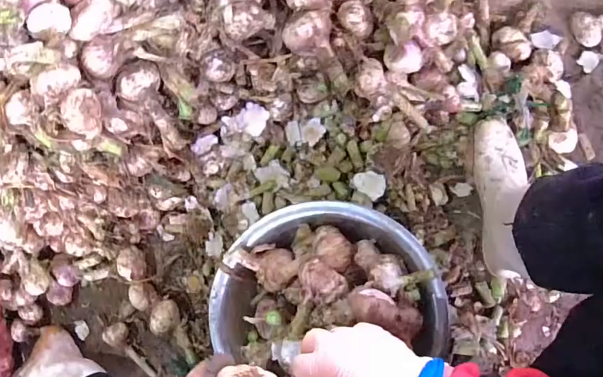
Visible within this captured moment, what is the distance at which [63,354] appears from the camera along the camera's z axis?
2.439 ft

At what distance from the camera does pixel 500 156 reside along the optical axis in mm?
597

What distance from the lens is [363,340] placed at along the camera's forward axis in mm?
373

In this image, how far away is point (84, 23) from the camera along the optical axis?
464mm

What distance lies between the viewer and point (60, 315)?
2.691 ft

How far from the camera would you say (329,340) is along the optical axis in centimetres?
37.2

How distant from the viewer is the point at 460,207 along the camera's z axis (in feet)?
2.17
